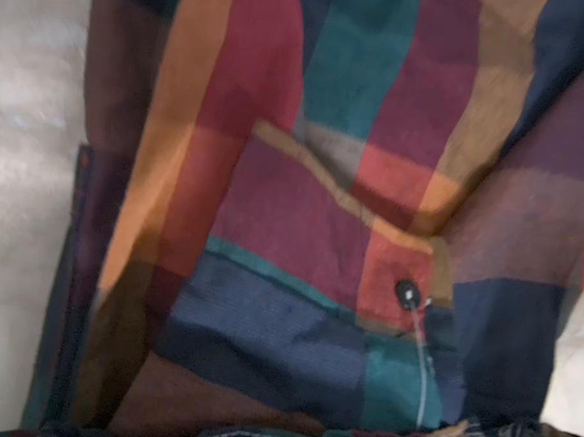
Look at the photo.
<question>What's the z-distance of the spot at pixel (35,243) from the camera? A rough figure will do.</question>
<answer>0.16 m</answer>
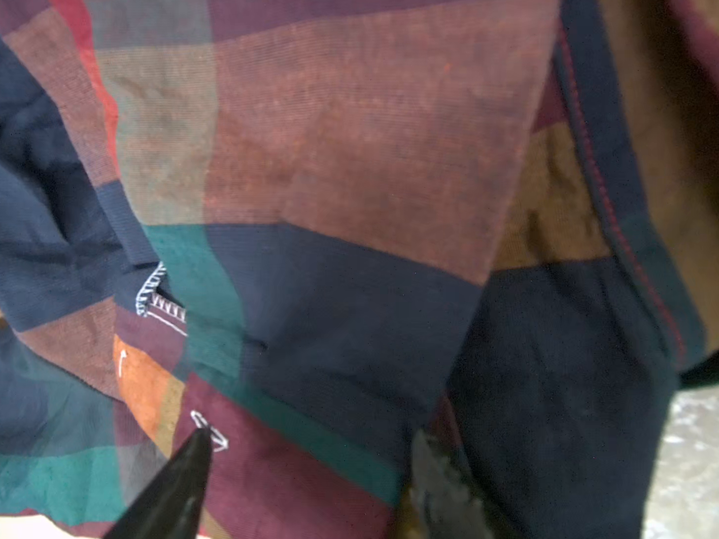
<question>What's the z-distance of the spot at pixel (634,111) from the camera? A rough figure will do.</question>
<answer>0.09 m</answer>
